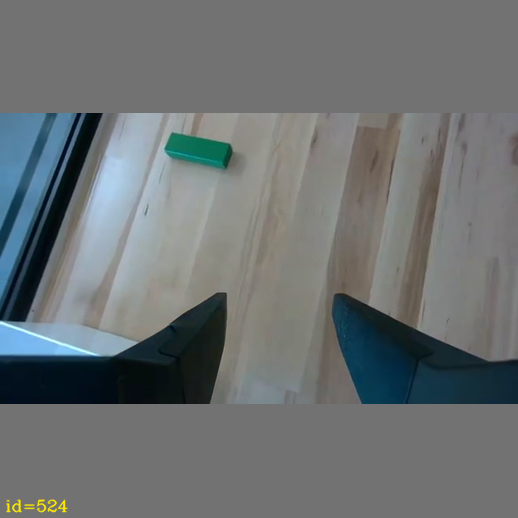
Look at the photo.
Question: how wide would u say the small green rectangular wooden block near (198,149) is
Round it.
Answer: 3cm

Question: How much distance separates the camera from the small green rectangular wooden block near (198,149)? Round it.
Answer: 29cm

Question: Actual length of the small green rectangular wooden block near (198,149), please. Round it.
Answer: 8cm

